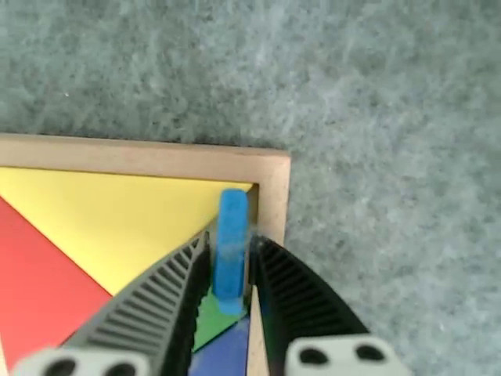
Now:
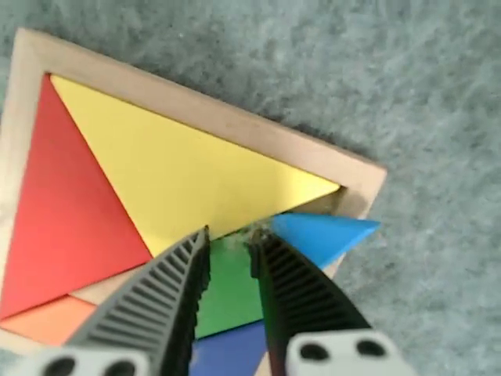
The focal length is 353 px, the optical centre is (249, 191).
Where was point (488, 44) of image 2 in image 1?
[348, 2]
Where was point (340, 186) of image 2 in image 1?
[253, 184]
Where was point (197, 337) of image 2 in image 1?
hidden
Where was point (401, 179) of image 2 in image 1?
[314, 159]
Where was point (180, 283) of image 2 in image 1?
on the gripper
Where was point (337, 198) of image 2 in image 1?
[257, 196]
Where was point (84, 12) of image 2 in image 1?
out of view
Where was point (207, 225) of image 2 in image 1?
moved
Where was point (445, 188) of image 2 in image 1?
[363, 153]
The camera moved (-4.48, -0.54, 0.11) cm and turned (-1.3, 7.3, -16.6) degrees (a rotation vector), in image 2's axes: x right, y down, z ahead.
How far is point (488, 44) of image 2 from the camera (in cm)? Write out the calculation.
Same point in image 1: (348, 2)
Lens distortion: small
Without the rotation = (348, 2) rotated by (1.3, -7.3, 16.6) degrees = (351, 28)
Shift in x = 351 - 488 = -137 px
Pixels from centre = 351 - 249 = 102 px
Depth = (focal length * move right - pixels from centre * move ahead) / shift = (353 * (-4.48) - 102 * 0.11) / (-137) = (-1581.44 - 11.22) / (-137) = -1592.66 / (-137) = 11.6 cm
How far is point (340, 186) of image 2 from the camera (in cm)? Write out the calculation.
Same point in image 1: (253, 184)
Lens distortion: small
Without the rotation = (253, 184) rotated by (1.3, -7.3, 16.6) degrees = (211, 171)
Shift in x = 211 - 340 = -129 px
Pixels from centre = 211 - 249 = -38 px
Depth = (focal length * move right - pixels from centre * move ahead) / shift = (353 * (-4.48) - (-38) * 0.11) / (-129) = (-1581.44 - (-4.18)) / (-129) = -1577.26 / (-129) = 12.2 cm
